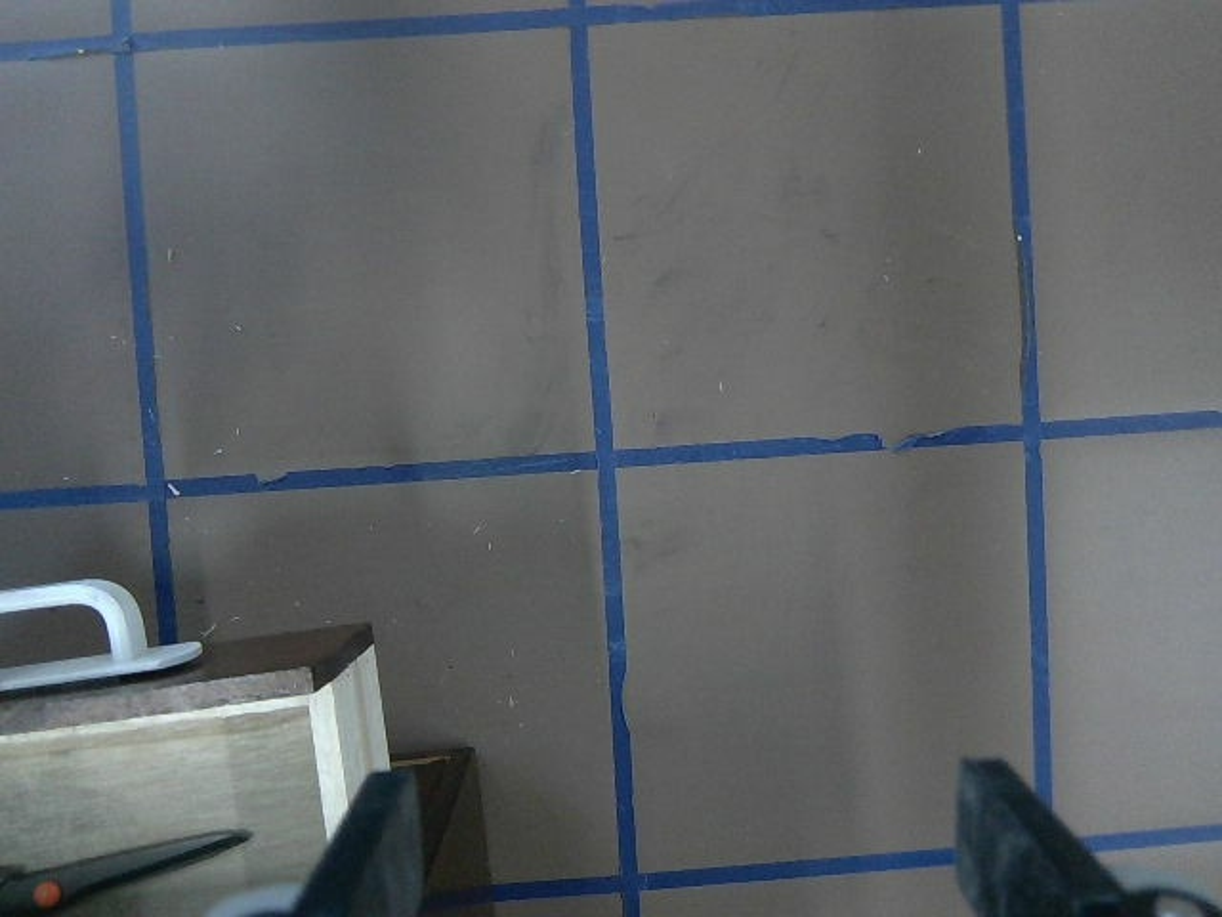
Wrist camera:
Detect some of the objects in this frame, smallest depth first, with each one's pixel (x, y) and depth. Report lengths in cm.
black scissors: [21, 893]; 33.5 cm
wooden box: [272, 738]; 36.3 cm
white plastic handle: [121, 614]; 36.7 cm

